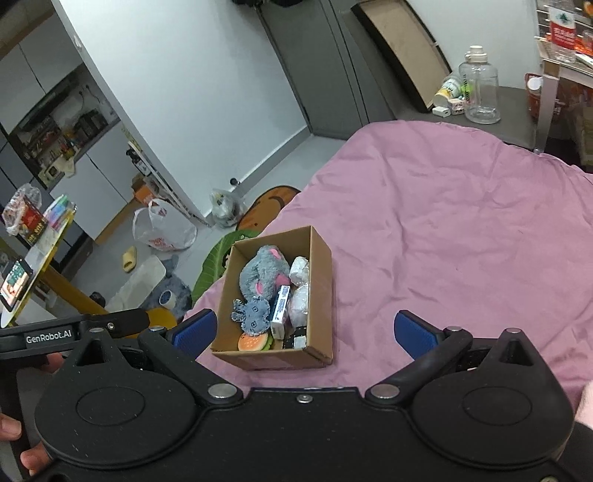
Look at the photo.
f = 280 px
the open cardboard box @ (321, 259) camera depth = 0.419 m
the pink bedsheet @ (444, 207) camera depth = 0.457 m
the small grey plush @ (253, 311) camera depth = 0.418 m
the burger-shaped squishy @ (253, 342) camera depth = 0.402 m
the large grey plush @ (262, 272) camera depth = 0.428 m
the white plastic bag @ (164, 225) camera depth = 1.295 m
